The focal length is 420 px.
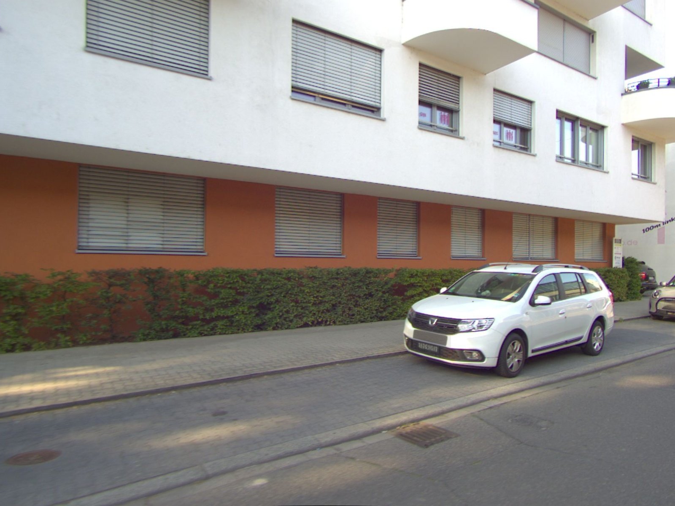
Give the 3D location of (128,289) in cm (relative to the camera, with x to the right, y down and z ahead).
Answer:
(-405, 67, 795)

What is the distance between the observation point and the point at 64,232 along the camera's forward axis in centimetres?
737

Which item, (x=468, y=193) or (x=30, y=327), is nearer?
(x=30, y=327)

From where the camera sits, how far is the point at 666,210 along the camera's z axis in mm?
21096

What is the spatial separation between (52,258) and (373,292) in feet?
21.9

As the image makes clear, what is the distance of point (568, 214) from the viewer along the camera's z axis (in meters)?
15.9

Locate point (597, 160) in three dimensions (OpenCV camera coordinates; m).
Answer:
(9.14, -3.13, 14.88)

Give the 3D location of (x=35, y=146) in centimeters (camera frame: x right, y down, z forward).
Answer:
(-476, -160, 644)

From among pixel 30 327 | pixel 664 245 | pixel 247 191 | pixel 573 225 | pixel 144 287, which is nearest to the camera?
pixel 30 327

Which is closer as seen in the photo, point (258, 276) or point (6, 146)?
point (6, 146)

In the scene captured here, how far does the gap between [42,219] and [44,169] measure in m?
0.85

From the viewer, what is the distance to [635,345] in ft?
27.7

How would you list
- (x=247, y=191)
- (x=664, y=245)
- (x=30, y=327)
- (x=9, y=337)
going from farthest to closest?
(x=664, y=245), (x=247, y=191), (x=30, y=327), (x=9, y=337)

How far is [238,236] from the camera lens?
9102mm

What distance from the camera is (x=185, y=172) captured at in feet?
27.5

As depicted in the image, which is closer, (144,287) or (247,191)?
(144,287)

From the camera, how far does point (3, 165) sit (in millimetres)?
6885

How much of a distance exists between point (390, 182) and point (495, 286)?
129 inches

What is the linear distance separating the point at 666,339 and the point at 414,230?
20.2 feet

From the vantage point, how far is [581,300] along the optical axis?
7136 mm

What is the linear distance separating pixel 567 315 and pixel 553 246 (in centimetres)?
995

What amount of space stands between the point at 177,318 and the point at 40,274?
2416mm

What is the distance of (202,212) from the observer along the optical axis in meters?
8.68
